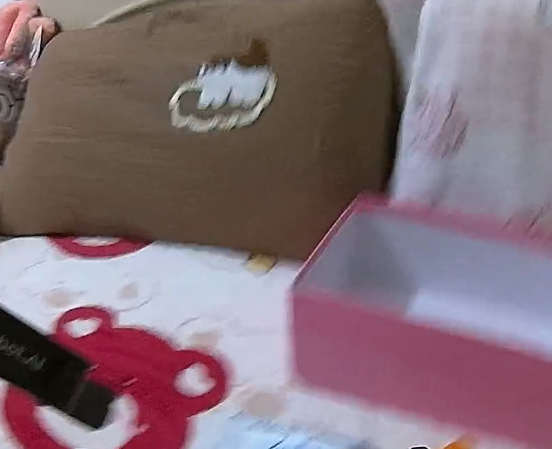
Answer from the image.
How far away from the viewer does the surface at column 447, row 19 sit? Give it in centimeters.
47.8

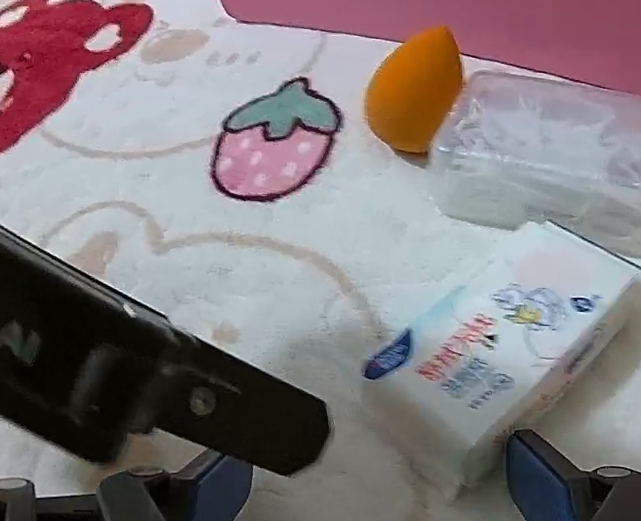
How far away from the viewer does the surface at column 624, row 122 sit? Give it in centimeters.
17.7

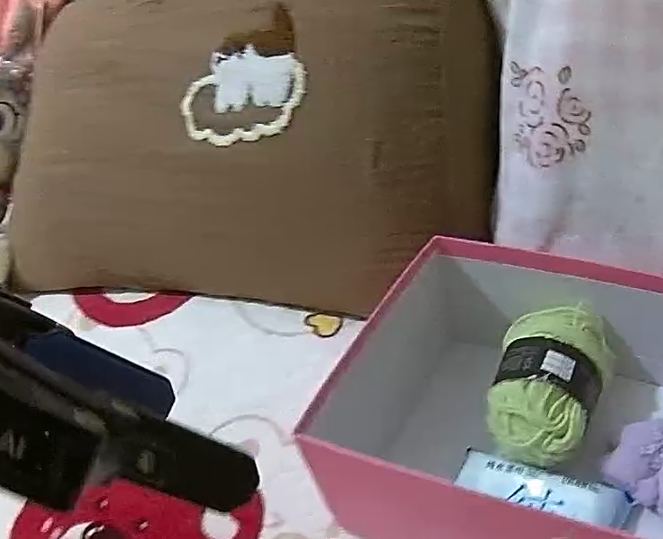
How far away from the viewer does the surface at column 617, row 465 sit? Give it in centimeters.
35.0

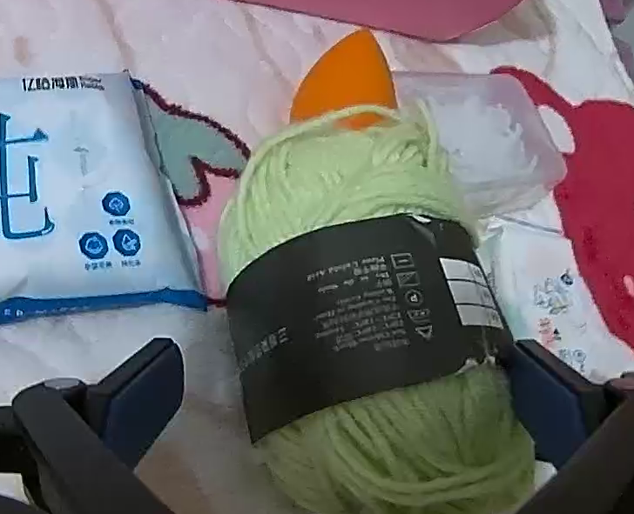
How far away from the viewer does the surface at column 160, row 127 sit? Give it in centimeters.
19.9

